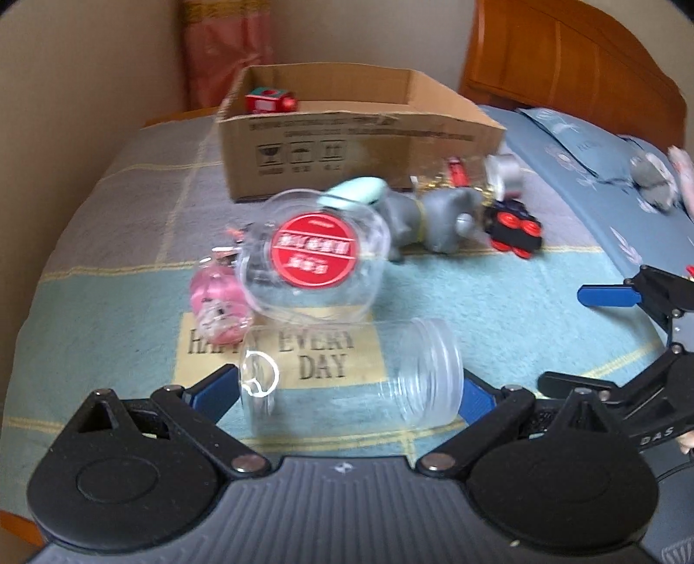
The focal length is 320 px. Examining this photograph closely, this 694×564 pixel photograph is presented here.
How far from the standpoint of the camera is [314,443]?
147 millimetres

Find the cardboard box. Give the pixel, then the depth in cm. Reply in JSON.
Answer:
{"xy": [360, 130], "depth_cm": 23.0}

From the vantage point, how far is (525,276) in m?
0.235

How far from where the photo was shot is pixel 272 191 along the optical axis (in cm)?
25.9

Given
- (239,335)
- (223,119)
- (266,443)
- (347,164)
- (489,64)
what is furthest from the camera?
(489,64)

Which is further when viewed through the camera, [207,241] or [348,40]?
[348,40]

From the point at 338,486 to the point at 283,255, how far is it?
124 millimetres

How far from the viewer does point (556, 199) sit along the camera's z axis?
33.1cm

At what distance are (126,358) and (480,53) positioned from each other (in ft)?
3.935

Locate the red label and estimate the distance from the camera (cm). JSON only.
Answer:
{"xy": [312, 256], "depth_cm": 16.0}

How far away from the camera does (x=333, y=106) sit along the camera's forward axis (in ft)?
1.326

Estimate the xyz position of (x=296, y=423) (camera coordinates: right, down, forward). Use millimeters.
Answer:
(-24, 66, 152)

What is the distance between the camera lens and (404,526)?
40mm

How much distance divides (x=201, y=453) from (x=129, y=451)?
1.8 centimetres

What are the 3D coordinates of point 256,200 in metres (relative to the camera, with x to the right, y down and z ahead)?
(-0.075, -0.078, 0.262)

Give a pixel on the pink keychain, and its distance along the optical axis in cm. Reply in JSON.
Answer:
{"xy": [219, 304], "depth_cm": 16.4}

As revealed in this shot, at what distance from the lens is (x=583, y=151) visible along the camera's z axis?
28.22 inches

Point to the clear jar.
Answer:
[347,373]

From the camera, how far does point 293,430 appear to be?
15.0 cm

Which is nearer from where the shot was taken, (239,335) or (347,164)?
(239,335)

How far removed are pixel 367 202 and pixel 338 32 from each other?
3.436ft
